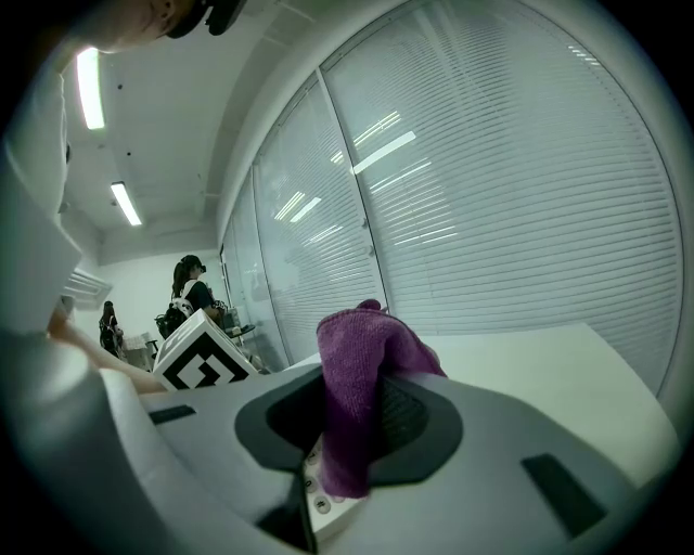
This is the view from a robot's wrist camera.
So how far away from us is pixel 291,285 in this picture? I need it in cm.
109.0 cm
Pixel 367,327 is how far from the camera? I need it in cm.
8.8 cm
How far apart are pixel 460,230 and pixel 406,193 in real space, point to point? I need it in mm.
214 mm
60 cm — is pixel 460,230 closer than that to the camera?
Yes
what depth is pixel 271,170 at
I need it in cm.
110.0 cm
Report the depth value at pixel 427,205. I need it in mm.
457 mm
